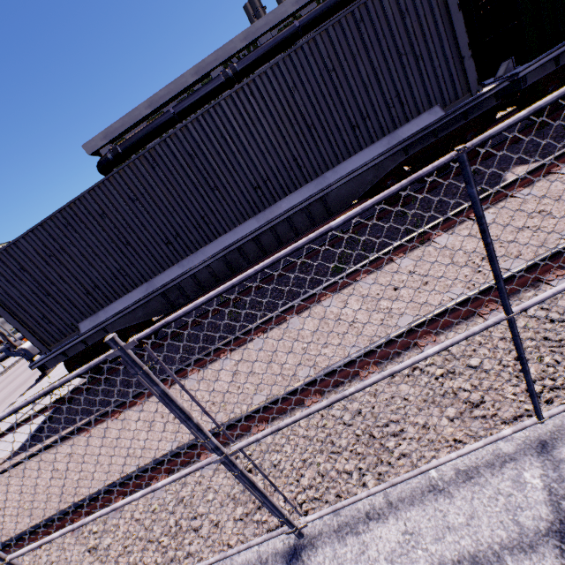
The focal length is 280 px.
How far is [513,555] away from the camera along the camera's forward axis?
1.70 meters

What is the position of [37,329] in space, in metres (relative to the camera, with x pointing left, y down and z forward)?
(6.46, 1.25, 7.45)

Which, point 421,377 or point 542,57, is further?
point 542,57

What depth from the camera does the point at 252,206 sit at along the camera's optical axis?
6633 millimetres

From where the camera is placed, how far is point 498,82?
5887 millimetres

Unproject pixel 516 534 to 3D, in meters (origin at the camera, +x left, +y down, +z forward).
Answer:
(-1.46, 1.57, 1.76)

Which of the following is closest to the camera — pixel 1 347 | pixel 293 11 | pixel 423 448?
pixel 423 448

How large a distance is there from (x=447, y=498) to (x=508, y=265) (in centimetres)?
274

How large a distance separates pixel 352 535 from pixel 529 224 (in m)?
4.36

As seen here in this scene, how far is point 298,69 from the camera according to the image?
18.8 feet

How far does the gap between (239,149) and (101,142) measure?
2022 centimetres

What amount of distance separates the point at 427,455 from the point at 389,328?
157 centimetres

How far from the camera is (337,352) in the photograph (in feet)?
12.5

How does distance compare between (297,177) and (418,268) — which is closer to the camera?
(418,268)

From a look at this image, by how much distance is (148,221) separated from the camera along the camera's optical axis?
661 centimetres

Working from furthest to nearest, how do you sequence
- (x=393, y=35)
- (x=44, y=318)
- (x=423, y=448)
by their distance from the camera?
(x=44, y=318) > (x=393, y=35) > (x=423, y=448)

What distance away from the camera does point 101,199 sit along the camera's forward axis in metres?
6.40

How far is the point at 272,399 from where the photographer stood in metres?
3.36

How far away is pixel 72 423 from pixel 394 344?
7445 millimetres

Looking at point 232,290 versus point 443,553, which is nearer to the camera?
point 443,553

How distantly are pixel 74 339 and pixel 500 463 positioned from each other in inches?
345

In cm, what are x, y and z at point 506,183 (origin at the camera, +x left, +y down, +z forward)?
(-378, -168, 478)

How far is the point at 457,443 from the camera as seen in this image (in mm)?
2135
